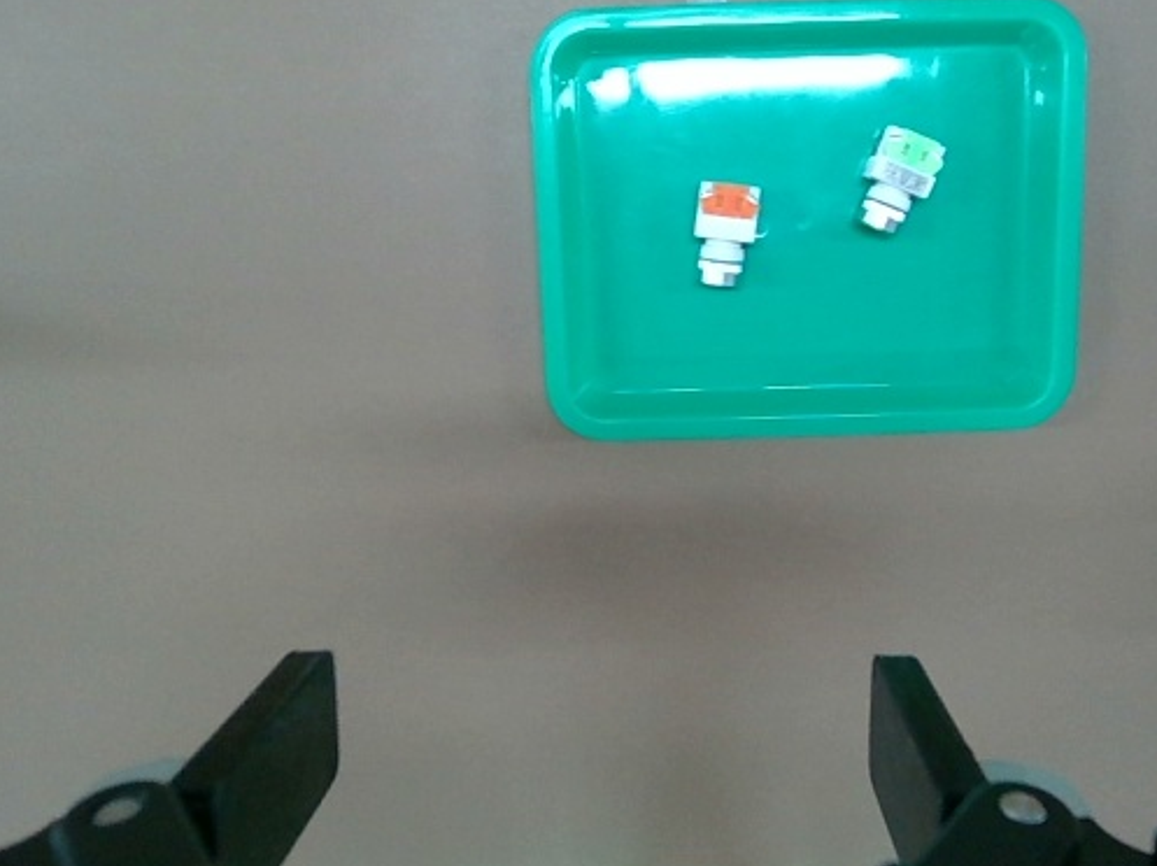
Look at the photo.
To pick up the green tray, how wide is it across? Probably around 0.332 meters.
